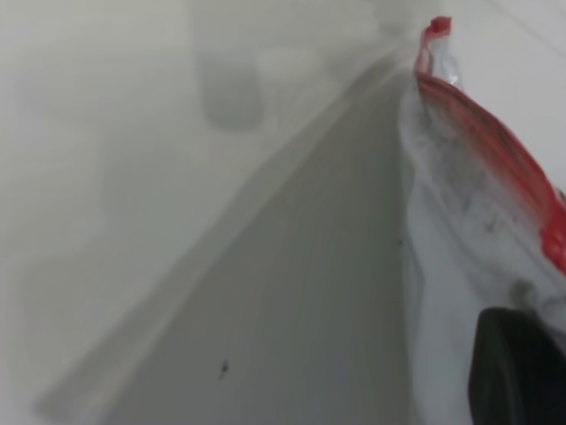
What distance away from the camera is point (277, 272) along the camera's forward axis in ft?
0.944

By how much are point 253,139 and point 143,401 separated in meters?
0.128

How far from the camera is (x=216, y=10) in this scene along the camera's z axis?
0.320 meters

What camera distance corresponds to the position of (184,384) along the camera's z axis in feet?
0.815

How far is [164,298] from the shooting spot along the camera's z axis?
0.256 metres

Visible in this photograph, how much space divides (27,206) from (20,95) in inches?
1.82

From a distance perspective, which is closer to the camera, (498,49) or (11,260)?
(11,260)

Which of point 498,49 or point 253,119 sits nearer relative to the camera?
point 253,119

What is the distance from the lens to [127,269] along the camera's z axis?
0.827ft

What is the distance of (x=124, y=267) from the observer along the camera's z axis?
252mm

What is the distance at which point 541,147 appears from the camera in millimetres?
420

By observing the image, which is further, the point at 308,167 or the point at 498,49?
the point at 498,49

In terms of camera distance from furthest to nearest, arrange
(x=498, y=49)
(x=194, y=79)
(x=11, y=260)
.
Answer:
(x=498, y=49) → (x=194, y=79) → (x=11, y=260)

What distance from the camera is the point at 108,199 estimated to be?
0.258 m

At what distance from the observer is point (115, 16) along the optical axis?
0.289 m

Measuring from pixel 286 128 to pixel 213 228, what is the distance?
0.069 metres

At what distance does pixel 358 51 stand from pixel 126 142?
153 mm

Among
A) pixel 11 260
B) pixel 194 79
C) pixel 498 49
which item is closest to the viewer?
pixel 11 260

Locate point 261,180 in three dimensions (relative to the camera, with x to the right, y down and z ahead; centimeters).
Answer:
(-1.0, -1.5, 30.0)

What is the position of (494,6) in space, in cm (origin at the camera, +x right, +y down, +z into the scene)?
(14.5, -14.1, 44.9)

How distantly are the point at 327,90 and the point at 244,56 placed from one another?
0.049 metres

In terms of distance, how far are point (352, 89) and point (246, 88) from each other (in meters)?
0.066

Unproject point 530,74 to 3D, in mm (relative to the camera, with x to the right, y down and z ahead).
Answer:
(168, -94, 444)
